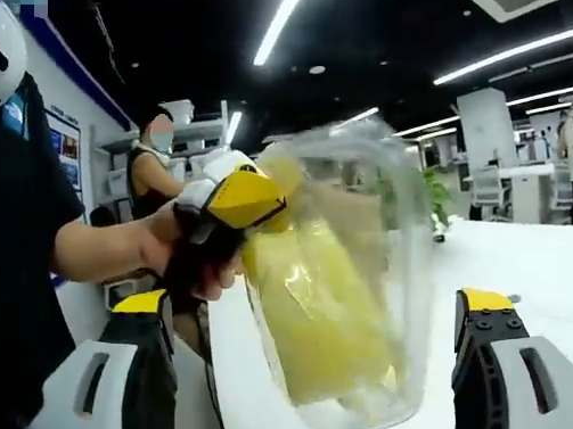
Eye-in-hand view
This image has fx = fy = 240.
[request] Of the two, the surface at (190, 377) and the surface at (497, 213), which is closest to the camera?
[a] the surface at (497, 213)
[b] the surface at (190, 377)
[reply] b
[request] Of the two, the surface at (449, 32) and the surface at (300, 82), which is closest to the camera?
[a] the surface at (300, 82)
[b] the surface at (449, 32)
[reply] b
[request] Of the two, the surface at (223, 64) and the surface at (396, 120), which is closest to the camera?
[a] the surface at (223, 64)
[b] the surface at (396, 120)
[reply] a
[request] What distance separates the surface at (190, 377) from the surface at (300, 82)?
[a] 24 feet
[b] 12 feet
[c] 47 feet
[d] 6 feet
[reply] b
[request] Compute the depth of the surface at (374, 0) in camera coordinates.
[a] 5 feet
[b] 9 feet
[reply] a
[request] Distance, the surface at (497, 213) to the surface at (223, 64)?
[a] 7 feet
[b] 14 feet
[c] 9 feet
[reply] b
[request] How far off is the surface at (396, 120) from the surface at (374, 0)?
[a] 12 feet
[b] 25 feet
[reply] a
